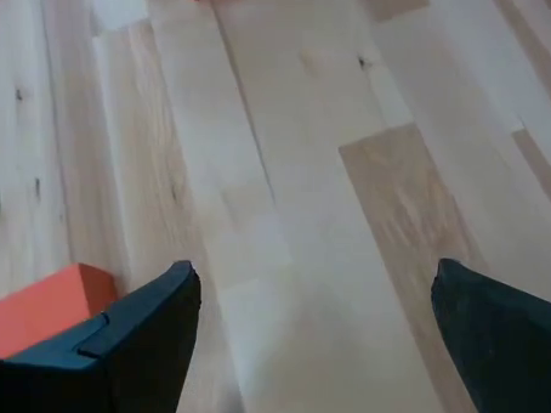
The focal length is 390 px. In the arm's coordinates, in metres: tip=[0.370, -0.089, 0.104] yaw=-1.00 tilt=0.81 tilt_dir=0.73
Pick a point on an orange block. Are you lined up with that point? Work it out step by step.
Orange block: pixel (40, 312)
Where the gripper would land if it went straight down: (332, 331)
Offset right in the image ≈ -0.132 m
Offset up in the image ≈ 0.007 m
Image right, in the arm's axes = (cos(yaw), sin(yaw)) = (cos(-1.00), sin(-1.00)) = (0.540, -0.841)
Image up, in the arm's axes = (-sin(yaw), cos(yaw)) = (0.841, 0.540)
Move = offset right × image right + offset up × image up = -0.132 × (0.540, -0.841) + 0.007 × (0.841, 0.540) = (-0.065, 0.115) m
Target = tip + move = (0.370, -0.089) + (-0.065, 0.115) = (0.305, 0.026) m
Length of the move = √((-0.065)² + 0.115²) = 0.132 m
Lined up (within 0.02 m)? 0.132 ≥ 0.02, so no
